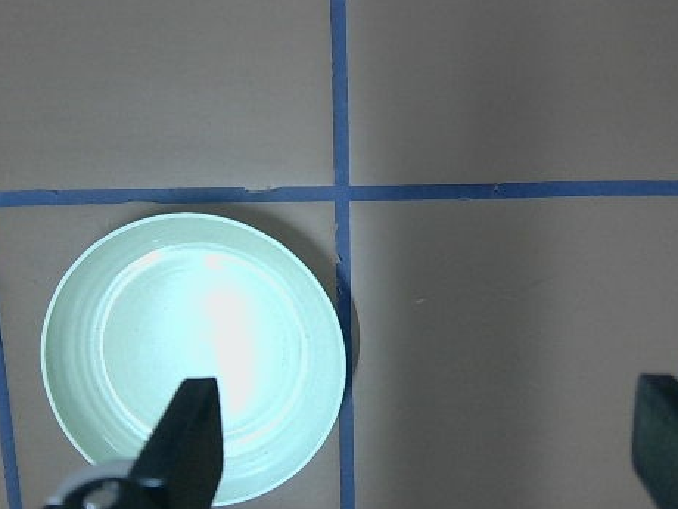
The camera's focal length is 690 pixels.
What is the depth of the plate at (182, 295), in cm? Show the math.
Real size ≈ 19.7 cm
Edge pixels: (49, 304), (340, 400)
Size in the image = √((340 − 49)² + (400 − 304)²) = 306 px
Distance from the camera = focal length × real size / size in the image = 690 × 19.7 / 306 = 44.4 cm
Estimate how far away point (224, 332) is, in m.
0.460
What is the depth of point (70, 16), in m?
0.432
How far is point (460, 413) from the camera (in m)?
0.473
